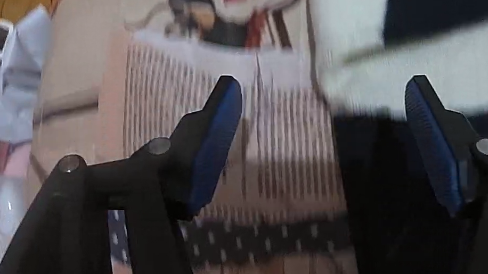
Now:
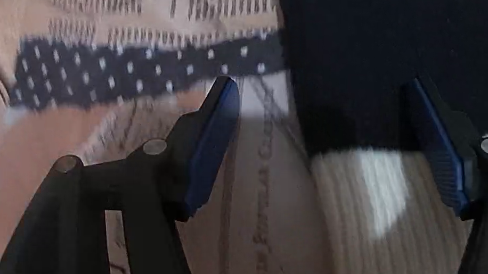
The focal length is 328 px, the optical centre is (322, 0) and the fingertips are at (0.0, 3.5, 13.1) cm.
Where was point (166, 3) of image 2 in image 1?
[237, 183]
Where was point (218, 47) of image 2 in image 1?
[290, 225]
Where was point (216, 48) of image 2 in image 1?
[288, 226]
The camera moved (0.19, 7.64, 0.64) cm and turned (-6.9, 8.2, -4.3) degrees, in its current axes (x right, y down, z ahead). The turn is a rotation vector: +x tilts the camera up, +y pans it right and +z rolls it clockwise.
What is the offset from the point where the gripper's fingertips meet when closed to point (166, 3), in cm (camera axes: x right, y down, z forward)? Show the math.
Match in image 1: (237, 183)
Lens distortion: too large to triangulate
Depth ~ 15.4 cm
Right of the camera ~ -8.0 cm
Down from the camera ~ 0.2 cm
Offset = (right, down, depth) - fingertips = (-8.0, 0.2, 15.4) - (0.0, 3.5, 13.1) = (-8.0, -3.3, 2.3) cm
Between the fingers? no
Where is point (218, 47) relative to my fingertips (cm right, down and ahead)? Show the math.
Match in image 1: (290, 225)
Lens distortion: too large to triangulate
Depth ~ 14.1 cm
Right of the camera ~ -4.7 cm
Down from the camera ~ 2.1 cm
Offset = (right, down, depth) - fingertips = (-4.7, 2.1, 14.1) - (0.0, 3.5, 13.1) = (-4.7, -1.4, 1.0) cm
Between the fingers? maybe
